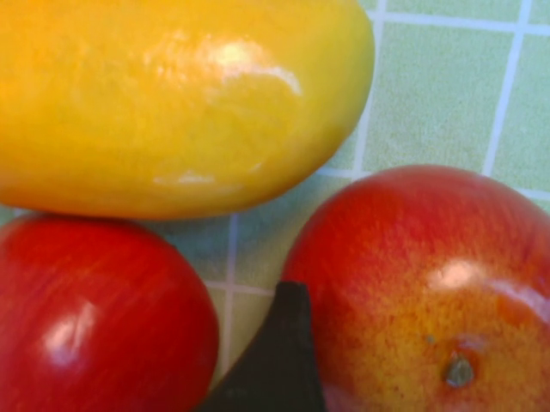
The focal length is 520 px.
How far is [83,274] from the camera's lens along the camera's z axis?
5.13 inches

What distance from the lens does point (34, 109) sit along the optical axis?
0.374 feet

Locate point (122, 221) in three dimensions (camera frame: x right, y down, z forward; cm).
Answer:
(-4.2, 0.1, 14.7)

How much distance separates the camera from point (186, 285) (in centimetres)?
14.6

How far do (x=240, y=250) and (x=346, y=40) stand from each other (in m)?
0.09

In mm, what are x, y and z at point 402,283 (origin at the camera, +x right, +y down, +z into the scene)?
(27, 14, 109)

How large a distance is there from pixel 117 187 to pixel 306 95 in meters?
0.05

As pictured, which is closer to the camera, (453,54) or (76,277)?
(76,277)

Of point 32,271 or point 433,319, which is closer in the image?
point 433,319

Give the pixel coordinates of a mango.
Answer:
(173, 103)

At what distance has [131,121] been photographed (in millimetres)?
114

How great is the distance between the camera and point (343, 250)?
4.66 inches

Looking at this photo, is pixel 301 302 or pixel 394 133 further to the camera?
pixel 394 133

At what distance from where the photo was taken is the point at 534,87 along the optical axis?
0.502 ft

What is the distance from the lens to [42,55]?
0.372ft

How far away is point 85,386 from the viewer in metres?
0.12

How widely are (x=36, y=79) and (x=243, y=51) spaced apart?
45mm

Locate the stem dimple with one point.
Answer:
[459,371]

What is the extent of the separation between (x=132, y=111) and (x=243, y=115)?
0.079ft
